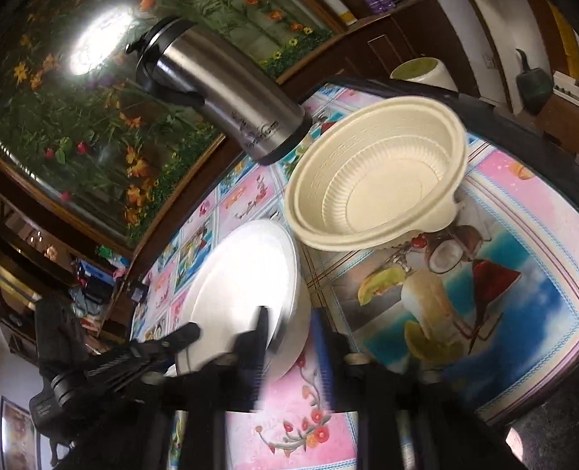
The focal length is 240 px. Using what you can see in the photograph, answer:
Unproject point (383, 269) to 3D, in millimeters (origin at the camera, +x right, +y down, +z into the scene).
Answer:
(64, 23, 156)

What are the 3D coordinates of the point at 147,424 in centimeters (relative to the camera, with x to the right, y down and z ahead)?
(-3.9, 5.0, 4.1)

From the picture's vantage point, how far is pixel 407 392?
0.193ft

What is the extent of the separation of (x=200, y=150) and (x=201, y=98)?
0.972 meters

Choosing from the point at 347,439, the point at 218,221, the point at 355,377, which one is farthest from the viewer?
the point at 218,221

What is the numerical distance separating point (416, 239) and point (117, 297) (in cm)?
177.0

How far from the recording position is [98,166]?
1028mm

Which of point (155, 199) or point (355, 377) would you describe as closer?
point (355, 377)

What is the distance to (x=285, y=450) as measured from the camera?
12.0 centimetres

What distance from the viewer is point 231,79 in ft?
0.937

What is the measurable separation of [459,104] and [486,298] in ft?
0.614

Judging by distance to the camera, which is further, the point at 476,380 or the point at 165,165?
the point at 165,165

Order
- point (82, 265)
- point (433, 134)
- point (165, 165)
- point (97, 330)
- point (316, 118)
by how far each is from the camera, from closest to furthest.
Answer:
point (433, 134), point (316, 118), point (165, 165), point (82, 265), point (97, 330)

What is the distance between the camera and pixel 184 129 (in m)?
1.092

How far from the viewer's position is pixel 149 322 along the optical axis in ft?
1.438

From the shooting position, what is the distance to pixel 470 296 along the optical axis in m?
0.104

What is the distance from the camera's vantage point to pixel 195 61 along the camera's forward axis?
25.2 cm

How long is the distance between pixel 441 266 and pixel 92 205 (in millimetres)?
1711

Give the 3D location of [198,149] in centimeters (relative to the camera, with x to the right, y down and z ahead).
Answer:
(-47.6, -45.4, 115.1)

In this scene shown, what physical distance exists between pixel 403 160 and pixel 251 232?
147mm

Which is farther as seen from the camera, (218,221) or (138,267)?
(138,267)

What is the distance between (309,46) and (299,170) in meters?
1.117

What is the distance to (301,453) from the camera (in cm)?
11.2
